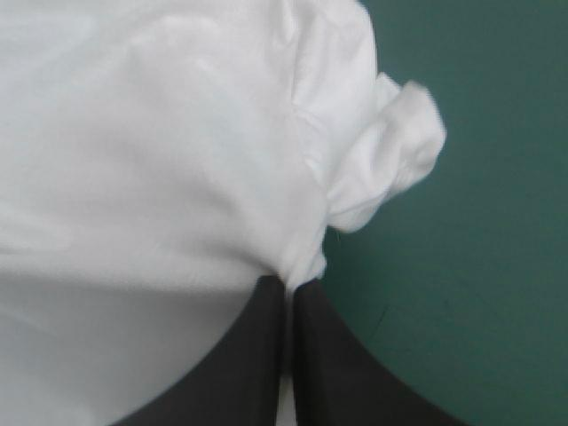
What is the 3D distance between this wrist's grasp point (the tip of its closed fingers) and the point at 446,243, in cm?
17.1

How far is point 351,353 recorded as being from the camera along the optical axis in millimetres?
82

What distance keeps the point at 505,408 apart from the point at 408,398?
24.3cm

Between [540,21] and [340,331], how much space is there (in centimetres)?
25.3

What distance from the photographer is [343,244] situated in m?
0.268

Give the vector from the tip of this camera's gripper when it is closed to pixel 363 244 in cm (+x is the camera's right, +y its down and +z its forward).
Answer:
(4.8, 0.0, 14.5)

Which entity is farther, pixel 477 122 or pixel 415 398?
pixel 477 122

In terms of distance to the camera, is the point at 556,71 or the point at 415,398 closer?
the point at 415,398

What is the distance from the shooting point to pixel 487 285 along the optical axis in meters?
0.262

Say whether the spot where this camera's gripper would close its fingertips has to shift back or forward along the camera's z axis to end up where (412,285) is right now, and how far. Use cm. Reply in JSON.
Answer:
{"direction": "forward", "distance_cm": 14.3}

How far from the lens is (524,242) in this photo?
0.260 metres

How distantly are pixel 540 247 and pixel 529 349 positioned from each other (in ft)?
0.197

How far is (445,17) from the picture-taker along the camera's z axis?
262mm

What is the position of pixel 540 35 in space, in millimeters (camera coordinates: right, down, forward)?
(150, -92, 258)

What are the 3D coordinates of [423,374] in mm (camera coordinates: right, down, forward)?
(84, 109, 264)

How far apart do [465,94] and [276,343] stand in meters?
0.222

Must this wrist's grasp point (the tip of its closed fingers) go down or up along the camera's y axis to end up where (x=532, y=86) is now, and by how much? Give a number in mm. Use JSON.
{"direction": "up", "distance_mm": 94}

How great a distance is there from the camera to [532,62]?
10.19 inches

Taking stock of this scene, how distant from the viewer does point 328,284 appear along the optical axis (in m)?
0.269

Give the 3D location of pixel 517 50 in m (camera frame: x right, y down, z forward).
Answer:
(0.138, -0.083, 0.259)

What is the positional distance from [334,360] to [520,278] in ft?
0.737

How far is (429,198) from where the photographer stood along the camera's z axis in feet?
0.868

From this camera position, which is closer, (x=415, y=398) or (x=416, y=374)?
(x=415, y=398)

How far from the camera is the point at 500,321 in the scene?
26.1 centimetres
